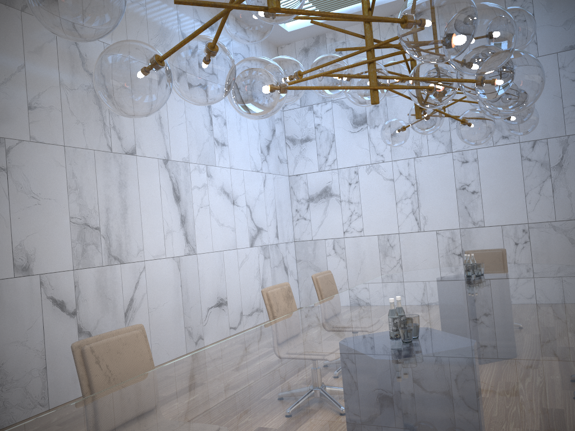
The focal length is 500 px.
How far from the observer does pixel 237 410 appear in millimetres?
1735

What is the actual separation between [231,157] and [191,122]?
3.39 ft

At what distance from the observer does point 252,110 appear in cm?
222

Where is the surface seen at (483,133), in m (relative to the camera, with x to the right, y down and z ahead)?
(1.45, -0.61, 3.69)

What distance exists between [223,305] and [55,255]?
9.45 feet

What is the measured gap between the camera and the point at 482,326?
272cm

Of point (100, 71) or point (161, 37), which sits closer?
point (100, 71)

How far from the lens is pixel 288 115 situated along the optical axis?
9.45m

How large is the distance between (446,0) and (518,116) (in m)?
2.56

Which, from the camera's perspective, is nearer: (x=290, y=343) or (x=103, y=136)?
(x=290, y=343)

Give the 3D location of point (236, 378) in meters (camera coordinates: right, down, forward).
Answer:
(-0.22, 0.70, 2.13)

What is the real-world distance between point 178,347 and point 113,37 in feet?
12.5

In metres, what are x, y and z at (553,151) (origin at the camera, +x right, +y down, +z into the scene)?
(3.98, -0.95, 7.45)

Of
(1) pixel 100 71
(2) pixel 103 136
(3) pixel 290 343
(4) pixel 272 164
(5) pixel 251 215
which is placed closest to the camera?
(1) pixel 100 71

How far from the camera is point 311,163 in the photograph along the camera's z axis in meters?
9.25

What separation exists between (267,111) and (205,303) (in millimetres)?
4987

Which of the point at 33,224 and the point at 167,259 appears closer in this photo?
the point at 33,224

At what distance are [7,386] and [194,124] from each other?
401 centimetres

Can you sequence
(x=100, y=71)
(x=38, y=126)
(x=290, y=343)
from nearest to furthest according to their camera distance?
(x=100, y=71), (x=290, y=343), (x=38, y=126)

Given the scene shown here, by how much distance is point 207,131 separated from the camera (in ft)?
23.7

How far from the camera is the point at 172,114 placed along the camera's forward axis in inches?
258

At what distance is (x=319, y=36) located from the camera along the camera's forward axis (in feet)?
30.0

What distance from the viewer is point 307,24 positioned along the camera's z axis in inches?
343
